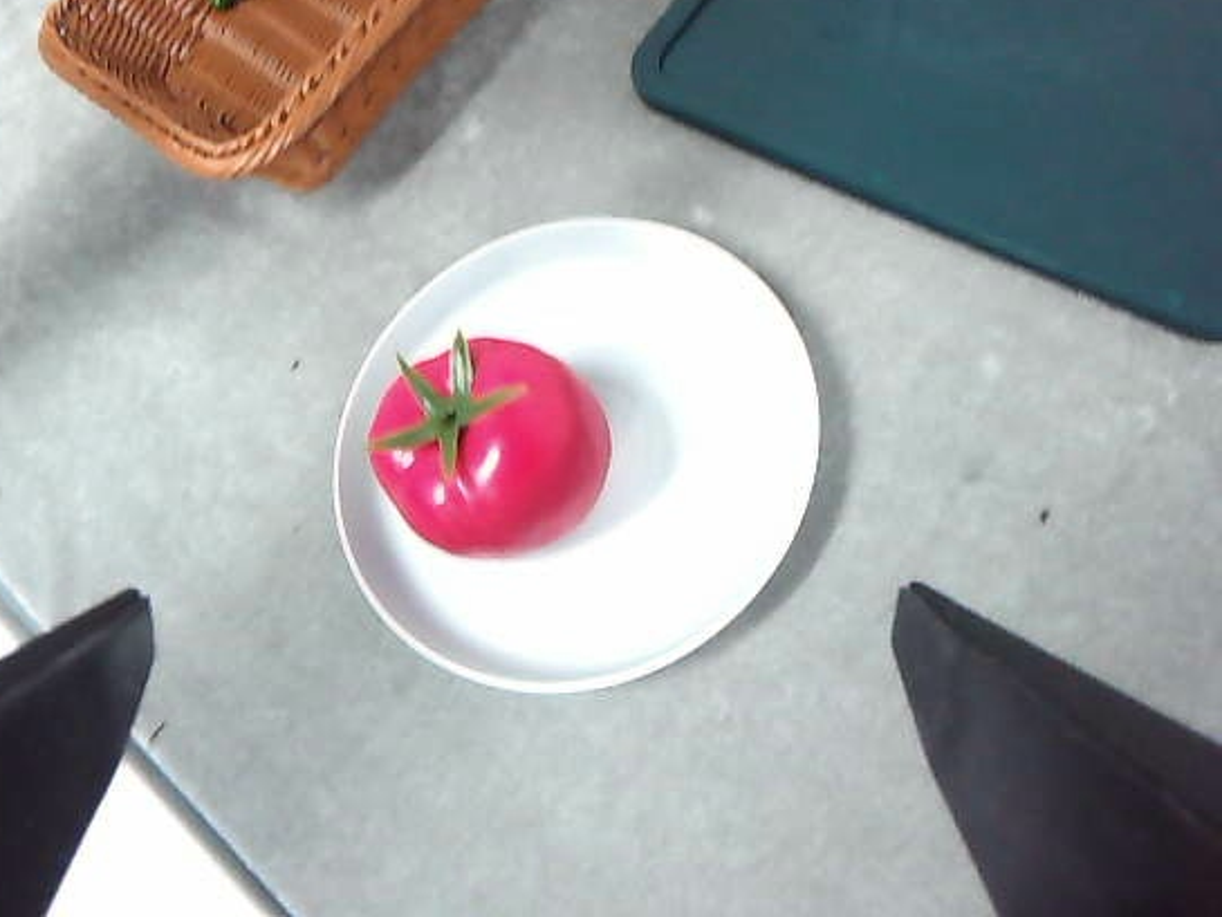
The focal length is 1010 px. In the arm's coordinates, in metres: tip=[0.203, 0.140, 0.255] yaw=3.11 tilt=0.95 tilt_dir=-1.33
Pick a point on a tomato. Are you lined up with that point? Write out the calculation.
Tomato: at (487, 433)
Spot straight below the gripper: (781, 835)
Offset right in the image ≈ -0.071 m
Offset up in the image ≈ 0.113 m
Image right, in the arm's axes = (cos(yaw), sin(yaw)) = (cos(3.11), sin(3.11)) = (-1.000, 0.032)
Image up, in the arm's axes = (-sin(yaw), cos(yaw)) = (-0.032, -1.000)
Move = offset right * image right + offset up * image up = -0.071 * (-1.000, 0.032) + 0.113 * (-0.032, -1.000) = (0.067, -0.115) m
Target = tip + move = (0.203, 0.140) + (0.067, -0.115) = (0.270, 0.025) m
Distance to move = sqrt(0.067^2 + (-0.115)^2) = 0.133 m
Lined up (within 0.02 m)? 0.133 >= 0.02, so no
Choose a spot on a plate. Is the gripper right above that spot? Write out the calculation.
Plate: at (691, 355)
Spot straight below the gripper: (781, 835)
Offset right in the image ≈ -0.011 m
Offset up in the image ≈ 0.166 m
Image right, in the arm's axes = (cos(yaw), sin(yaw)) = (cos(3.11), sin(3.11)) = (-1.000, 0.032)
Image up, in the arm's axes = (-sin(yaw), cos(yaw)) = (-0.032, -1.000)
Move = offset right * image right + offset up * image up = -0.011 * (-1.000, 0.032) + 0.166 * (-0.032, -1.000) = (0.006, -0.166) m
Target = tip + move = (0.203, 0.140) + (0.006, -0.166) = (0.209, -0.026) m
Distance to move = sqrt(0.006^2 + (-0.166)^2) = 0.166 m
Lined up (within 0.02 m)? 0.166 >= 0.02, so no
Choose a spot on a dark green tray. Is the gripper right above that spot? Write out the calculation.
Dark green tray: at (980, 52)
Spot straight below the gripper: (781, 835)
Offset right in the image ≈ 0.112 m
Offset up in the image ≈ 0.278 m
Image right, in the arm's axes = (cos(yaw), sin(yaw)) = (cos(3.11), sin(3.11)) = (-1.000, 0.032)
Image up, in the arm's axes = (-sin(yaw), cos(yaw)) = (-0.032, -1.000)
Move = offset right * image right + offset up * image up = 0.112 * (-1.000, 0.032) + 0.278 * (-0.032, -1.000) = (-0.121, -0.274) m
Target = tip + move = (0.203, 0.140) + (-0.121, -0.274) = (0.082, -0.134) m
Distance to move = sqrt((-0.121)^2 + (-0.274)^2) = 0.300 m
Lined up (within 0.02 m)? 0.300 >= 0.02, so no
